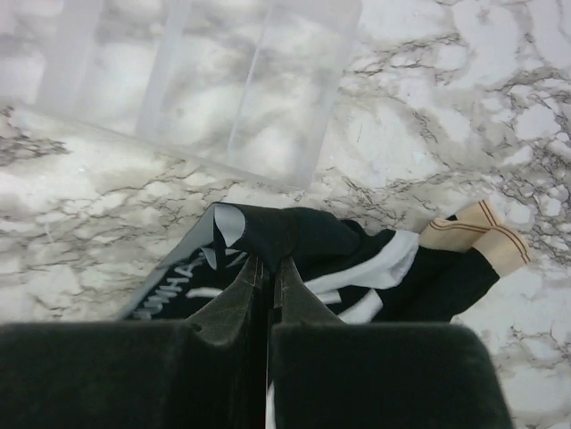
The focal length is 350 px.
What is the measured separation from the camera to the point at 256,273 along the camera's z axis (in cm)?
11.6

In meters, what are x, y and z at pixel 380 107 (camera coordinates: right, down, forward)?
(0.095, -0.112, 0.358)

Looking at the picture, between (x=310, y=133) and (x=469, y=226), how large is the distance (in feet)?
0.638

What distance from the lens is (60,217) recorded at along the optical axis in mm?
310

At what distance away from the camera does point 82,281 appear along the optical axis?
0.316m

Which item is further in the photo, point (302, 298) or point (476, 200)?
point (476, 200)

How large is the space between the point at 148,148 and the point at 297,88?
15.3cm

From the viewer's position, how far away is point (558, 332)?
40.9 cm

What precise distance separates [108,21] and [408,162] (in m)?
0.315

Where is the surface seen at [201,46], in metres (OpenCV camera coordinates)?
(-0.081, -0.159, 0.324)

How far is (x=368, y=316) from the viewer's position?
326mm

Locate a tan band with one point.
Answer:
[477,234]

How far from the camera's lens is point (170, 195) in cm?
32.6

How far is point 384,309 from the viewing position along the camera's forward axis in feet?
1.099

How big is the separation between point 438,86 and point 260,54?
0.190m

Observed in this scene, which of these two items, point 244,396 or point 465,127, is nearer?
point 244,396

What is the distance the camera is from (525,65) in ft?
1.266

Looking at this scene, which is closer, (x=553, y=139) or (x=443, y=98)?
(x=443, y=98)
